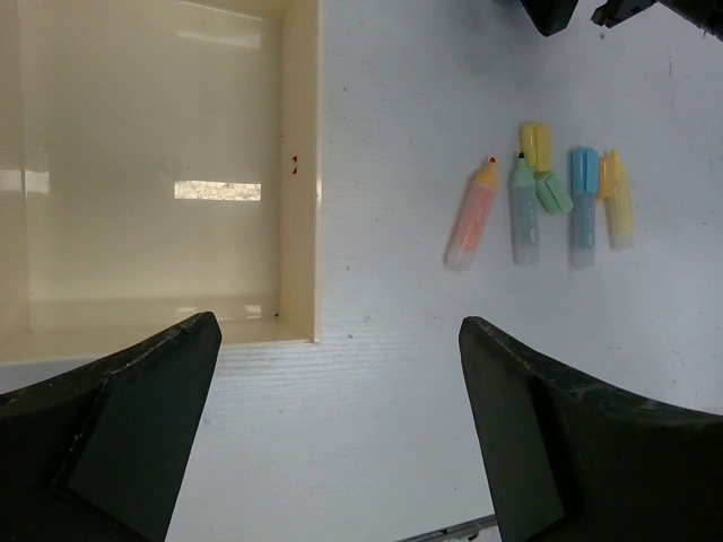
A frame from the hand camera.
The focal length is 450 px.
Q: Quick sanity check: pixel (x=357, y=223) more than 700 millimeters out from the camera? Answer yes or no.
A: No.
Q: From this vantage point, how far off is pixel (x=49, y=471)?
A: ~71 millimeters.
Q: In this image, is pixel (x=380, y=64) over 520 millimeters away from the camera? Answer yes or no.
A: No.
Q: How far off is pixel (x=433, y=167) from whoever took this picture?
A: ~377 millimeters.
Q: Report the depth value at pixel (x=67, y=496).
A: ~75 millimeters.
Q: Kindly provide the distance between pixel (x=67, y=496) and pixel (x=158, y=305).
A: ~238 millimeters.
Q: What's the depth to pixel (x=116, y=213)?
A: ~284 millimeters.
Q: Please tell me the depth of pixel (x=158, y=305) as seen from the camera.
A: ~298 millimeters.
